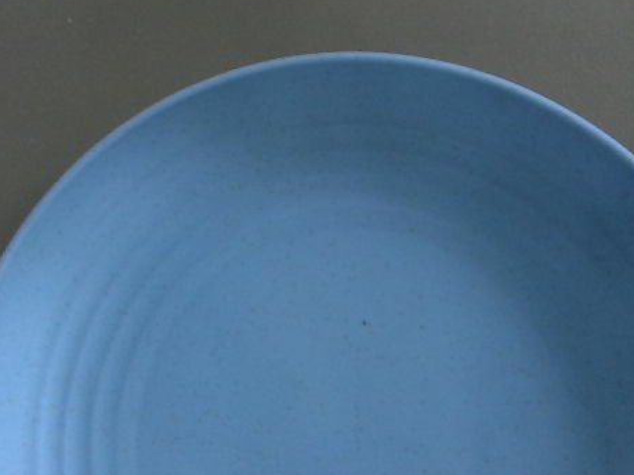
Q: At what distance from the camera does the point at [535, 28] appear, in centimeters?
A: 19.0 centimeters
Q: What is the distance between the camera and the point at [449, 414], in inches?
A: 7.1 inches
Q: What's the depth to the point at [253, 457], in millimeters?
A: 191 millimeters
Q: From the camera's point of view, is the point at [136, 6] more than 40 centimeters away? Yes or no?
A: no
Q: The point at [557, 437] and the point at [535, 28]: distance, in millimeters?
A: 120 millimeters
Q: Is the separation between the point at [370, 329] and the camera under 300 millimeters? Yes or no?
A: yes
